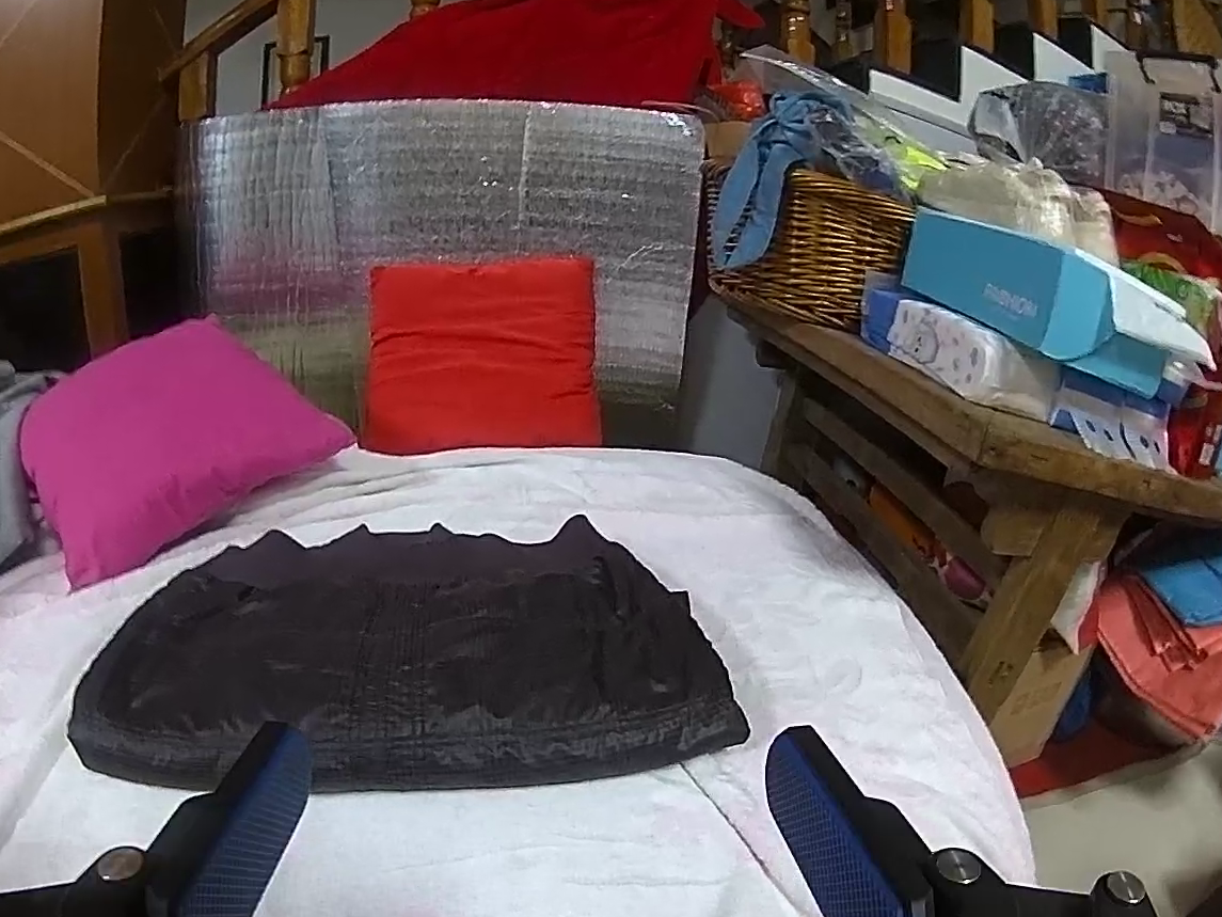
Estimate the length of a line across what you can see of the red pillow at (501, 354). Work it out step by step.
Actual span: about 39.9 cm
Opposite edges: (370, 360), (594, 350)
Span in the image = sqrt((594 - 370)^2 + (360 - 350)^2) = 224 px
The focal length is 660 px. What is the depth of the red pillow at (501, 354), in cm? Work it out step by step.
Depth = focal length * actual span / span in the image = 660 * 39.9 / 224 = 117.6 cm
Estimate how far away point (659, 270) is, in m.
1.156
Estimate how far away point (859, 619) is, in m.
0.659
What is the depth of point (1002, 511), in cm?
58.3
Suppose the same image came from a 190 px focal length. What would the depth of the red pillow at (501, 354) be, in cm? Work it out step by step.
Depth = focal length * actual span / span in the image = 190 * 39.9 / 224 = 33.8 cm
